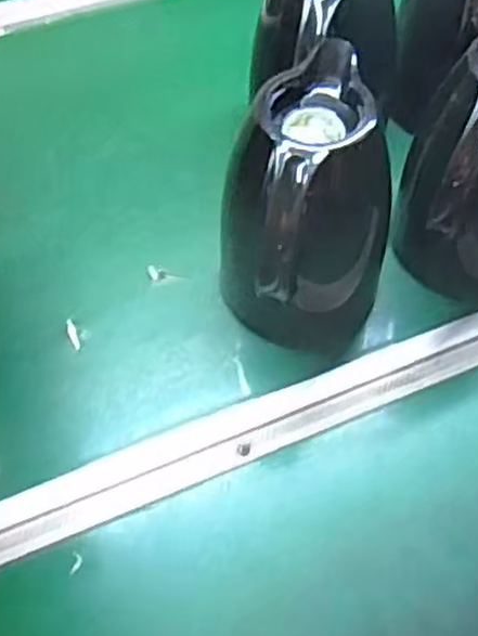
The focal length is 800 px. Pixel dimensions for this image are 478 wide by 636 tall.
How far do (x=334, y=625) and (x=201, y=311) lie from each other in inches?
10.05

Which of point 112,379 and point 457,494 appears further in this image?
point 112,379

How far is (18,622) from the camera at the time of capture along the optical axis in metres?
0.531

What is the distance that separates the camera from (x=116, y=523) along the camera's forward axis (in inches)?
22.31

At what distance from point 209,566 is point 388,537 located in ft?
0.405

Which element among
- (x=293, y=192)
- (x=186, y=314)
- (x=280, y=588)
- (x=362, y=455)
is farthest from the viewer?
(x=186, y=314)

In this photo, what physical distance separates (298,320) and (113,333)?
0.487ft

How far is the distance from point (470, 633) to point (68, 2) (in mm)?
736

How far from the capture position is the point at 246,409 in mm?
619

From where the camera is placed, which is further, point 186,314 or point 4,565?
point 186,314

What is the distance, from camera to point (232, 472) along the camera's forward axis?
1.929 ft

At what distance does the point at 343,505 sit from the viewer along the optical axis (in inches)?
22.56

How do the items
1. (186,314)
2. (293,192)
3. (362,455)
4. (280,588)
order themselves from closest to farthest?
(293,192) < (280,588) < (362,455) < (186,314)

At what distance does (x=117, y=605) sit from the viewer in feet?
1.762

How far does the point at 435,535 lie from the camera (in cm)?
56.3

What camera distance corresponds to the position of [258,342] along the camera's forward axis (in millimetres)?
647

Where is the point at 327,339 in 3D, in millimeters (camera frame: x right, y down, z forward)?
(72, 17, 651)

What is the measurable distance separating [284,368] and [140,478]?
13.8 centimetres

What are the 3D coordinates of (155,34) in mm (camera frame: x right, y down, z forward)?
(-98, -334, 922)

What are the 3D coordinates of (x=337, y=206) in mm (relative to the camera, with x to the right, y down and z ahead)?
(67, -76, 542)

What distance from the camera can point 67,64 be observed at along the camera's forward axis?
0.904m

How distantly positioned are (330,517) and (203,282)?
216 millimetres

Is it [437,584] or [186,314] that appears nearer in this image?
[437,584]
